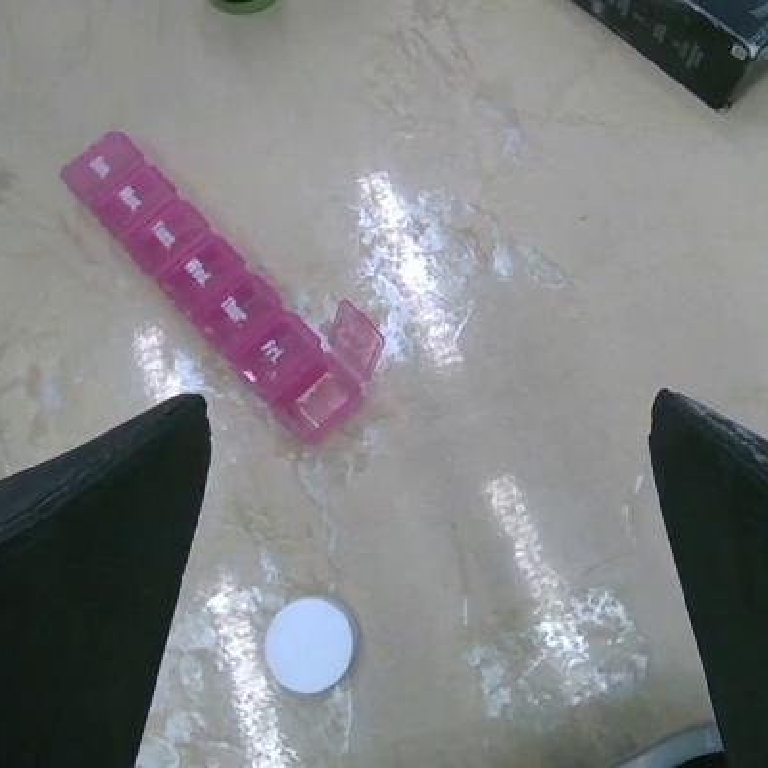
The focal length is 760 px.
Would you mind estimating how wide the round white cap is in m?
Roughly 0.038 m.

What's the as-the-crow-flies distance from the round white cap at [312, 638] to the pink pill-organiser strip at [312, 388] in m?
Roughly 0.109 m.

